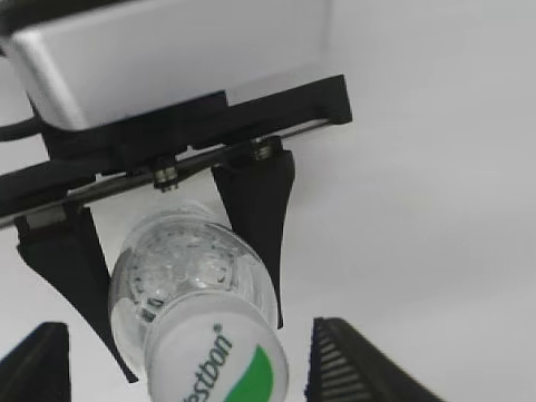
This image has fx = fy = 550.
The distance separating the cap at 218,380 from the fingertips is 7 millimeters.
